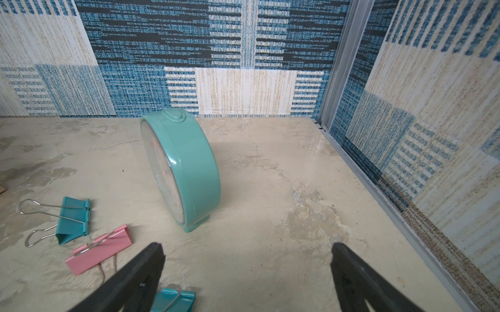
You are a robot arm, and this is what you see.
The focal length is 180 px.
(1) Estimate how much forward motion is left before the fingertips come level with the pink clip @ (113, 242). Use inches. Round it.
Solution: 3
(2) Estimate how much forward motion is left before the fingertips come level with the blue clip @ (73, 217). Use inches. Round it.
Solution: 4
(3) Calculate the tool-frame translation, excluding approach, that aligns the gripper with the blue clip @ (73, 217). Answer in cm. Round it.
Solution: 21 to the left, 7 down
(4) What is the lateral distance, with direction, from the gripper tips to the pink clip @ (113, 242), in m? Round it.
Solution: 0.15 to the left
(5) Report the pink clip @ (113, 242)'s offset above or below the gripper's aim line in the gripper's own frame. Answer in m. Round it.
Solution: 0.08 down
